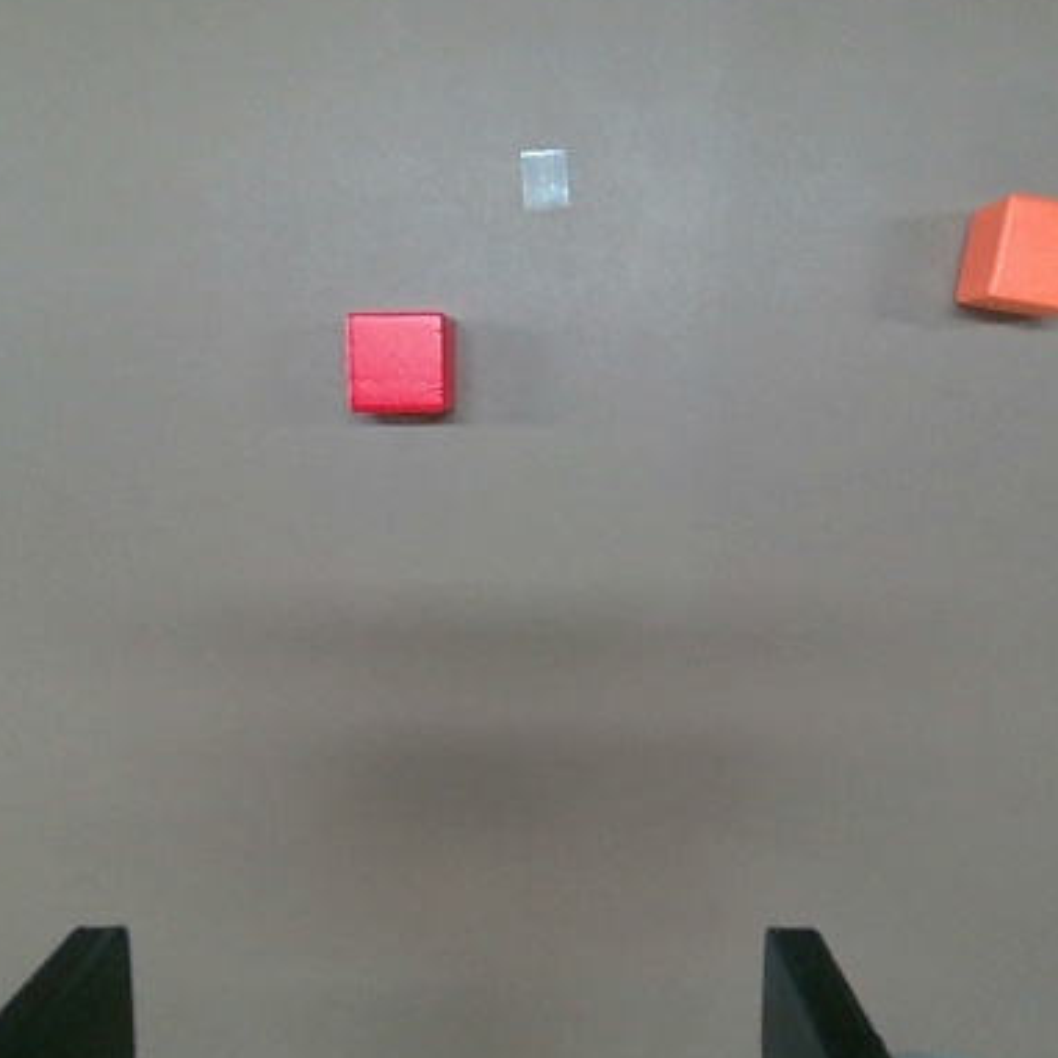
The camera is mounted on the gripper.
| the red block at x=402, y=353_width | 2.0 inches. |
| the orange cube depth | 20.1 inches. |
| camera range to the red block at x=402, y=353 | 21.0 inches. |
